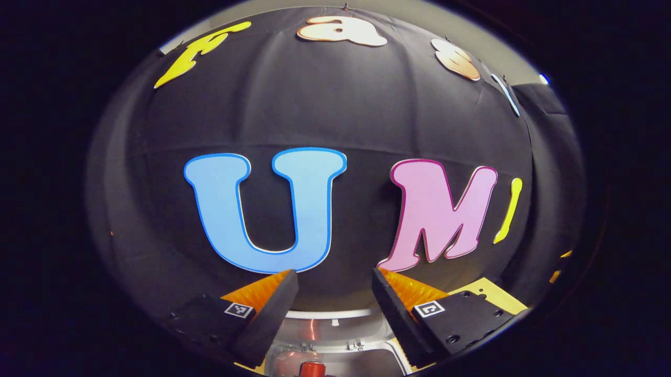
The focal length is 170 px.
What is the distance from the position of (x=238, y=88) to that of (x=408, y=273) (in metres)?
0.622

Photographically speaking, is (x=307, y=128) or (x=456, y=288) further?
(x=456, y=288)

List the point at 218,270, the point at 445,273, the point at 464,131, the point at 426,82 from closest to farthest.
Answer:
the point at 426,82
the point at 464,131
the point at 218,270
the point at 445,273

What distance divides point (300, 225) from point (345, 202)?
0.098 meters

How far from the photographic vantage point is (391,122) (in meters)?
0.269

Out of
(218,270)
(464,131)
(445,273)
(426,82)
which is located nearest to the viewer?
(426,82)

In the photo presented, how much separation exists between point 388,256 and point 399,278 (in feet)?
0.816

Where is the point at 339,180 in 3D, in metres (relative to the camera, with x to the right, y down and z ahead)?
(0.008, -0.025, 0.290)

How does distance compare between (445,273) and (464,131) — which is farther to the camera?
(445,273)

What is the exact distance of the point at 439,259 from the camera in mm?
359

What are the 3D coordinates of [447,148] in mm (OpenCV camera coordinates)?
(241, -109, 287)

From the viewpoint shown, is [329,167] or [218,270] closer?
[329,167]

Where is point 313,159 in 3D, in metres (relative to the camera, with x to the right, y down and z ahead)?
(-0.036, -0.064, 0.274)

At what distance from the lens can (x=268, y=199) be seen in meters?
0.286

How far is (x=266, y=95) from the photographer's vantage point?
24.0cm

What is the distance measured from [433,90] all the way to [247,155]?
0.418m

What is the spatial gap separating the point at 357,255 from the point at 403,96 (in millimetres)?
385

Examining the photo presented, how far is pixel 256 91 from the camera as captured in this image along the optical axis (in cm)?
23.5

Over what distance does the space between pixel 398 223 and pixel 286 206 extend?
0.728 feet

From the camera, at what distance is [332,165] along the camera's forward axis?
0.916 ft

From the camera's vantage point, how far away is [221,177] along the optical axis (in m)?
0.262

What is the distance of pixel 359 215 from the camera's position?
309 millimetres

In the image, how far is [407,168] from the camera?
0.290m
